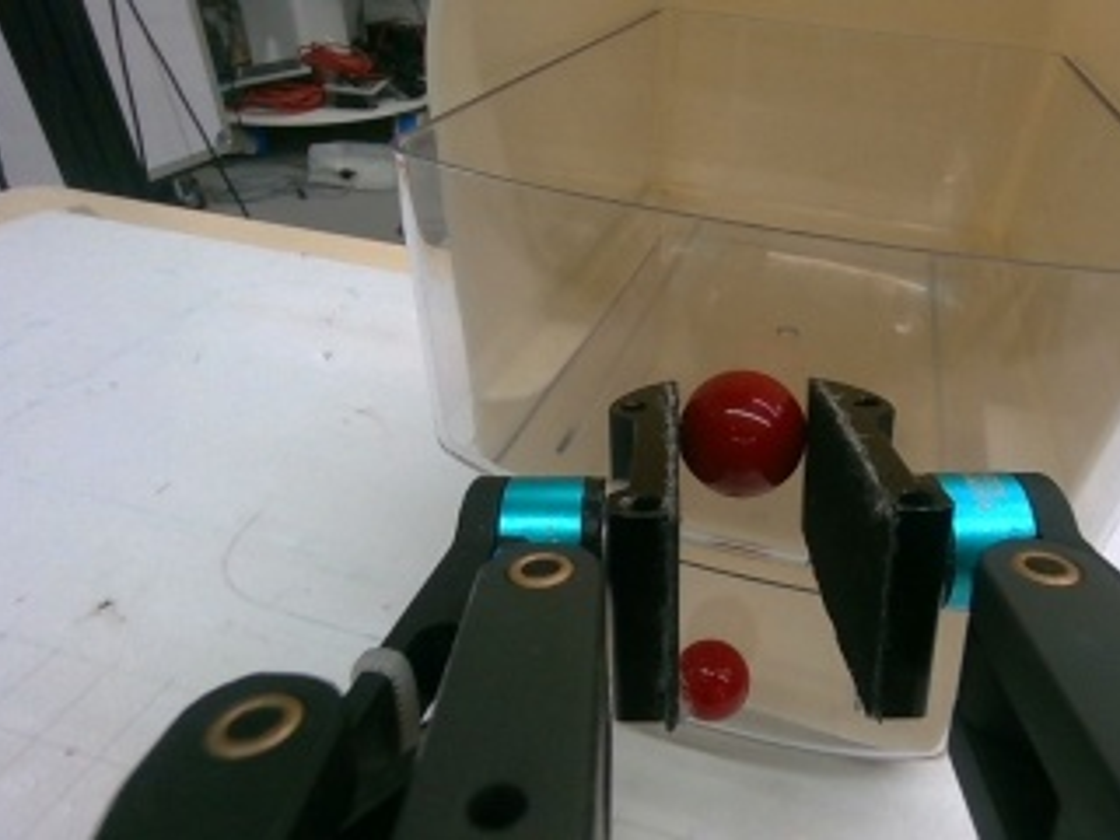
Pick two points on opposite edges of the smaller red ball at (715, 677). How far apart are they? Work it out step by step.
Physical size ~ 1.6 cm
Edge pixels: (711, 641), (720, 718)
Size in the image = sqrt((720 - 711)**2 + (718 - 641)**2) = 78 px
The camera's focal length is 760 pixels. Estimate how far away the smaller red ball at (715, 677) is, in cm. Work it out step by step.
Depth = focal length * physical size / size in the image = 760 * 1.6 / 78 = 15.6 cm
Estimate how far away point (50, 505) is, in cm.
27.4
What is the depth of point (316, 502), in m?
0.282
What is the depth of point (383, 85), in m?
2.612
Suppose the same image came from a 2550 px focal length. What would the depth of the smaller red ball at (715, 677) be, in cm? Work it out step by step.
Depth = focal length * physical size / size in the image = 2550 * 1.6 / 78 = 52.3 cm
